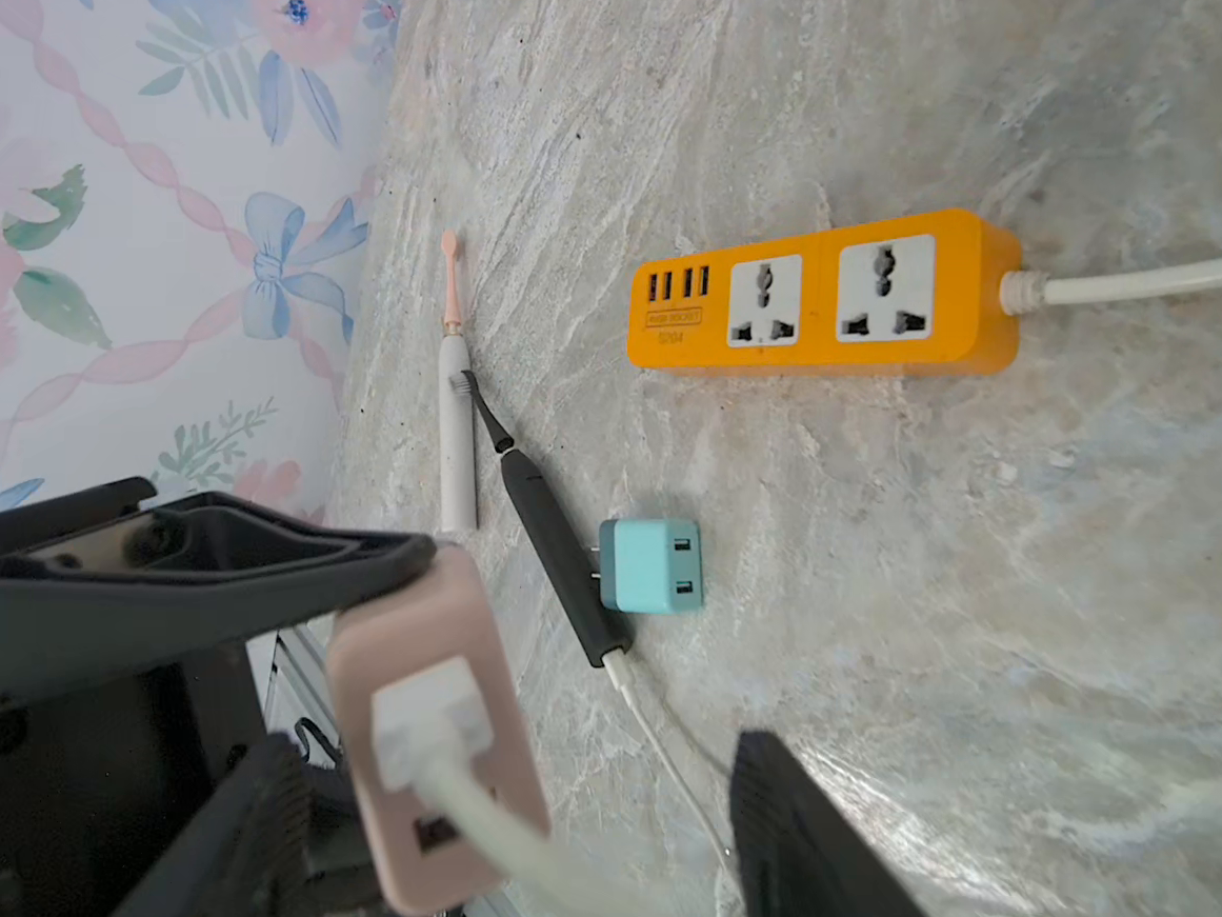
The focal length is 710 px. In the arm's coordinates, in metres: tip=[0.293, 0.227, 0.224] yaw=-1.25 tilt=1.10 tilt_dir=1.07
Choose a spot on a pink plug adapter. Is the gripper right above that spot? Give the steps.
Pink plug adapter: at (426, 625)
Where the gripper would land: (1085, 657)
Error right in the image ≈ -0.015 m
Error up in the image ≈ 0.016 m
Image right, in the arm's axes = (cos(yaw), sin(yaw)) = (cos(-1.25), sin(-1.25)) = (0.315, -0.949)
Image up, in the arm's axes = (-sin(yaw), cos(yaw)) = (0.949, 0.315)
Move = error right × image right + error up × image up = -0.015 × (0.315, -0.949) + 0.016 × (0.949, 0.315) = (0.010, 0.019) m
Goal = tip + move = (0.293, 0.227) + (0.010, 0.019) = (0.303, 0.246) m
Distance to move = √(0.010² + 0.019²) = 0.021 m
Lined up (within 0.02 m)? 0.021 ≥ 0.02, so no
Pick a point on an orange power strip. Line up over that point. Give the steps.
Orange power strip: at (868, 297)
Where the gripper would land: (1085, 657)
Error right in the image ≈ -0.038 m
Error up in the image ≈ 0.113 m
Image right, in the arm's axes = (cos(yaw), sin(yaw)) = (cos(-1.25), sin(-1.25)) = (0.315, -0.949)
Image up, in the arm's axes = (-sin(yaw), cos(yaw)) = (0.949, 0.315)
Move = error right × image right + error up × image up = -0.038 × (0.315, -0.949) + 0.113 × (0.949, 0.315) = (0.095, 0.072) m
Goal = tip + move = (0.293, 0.227) + (0.095, 0.072) = (0.388, 0.299) m
Distance to move = √(0.095² + 0.072²) = 0.119 m
Lined up before moving (within 0.02 m)? 0.119 ≥ 0.02, so no
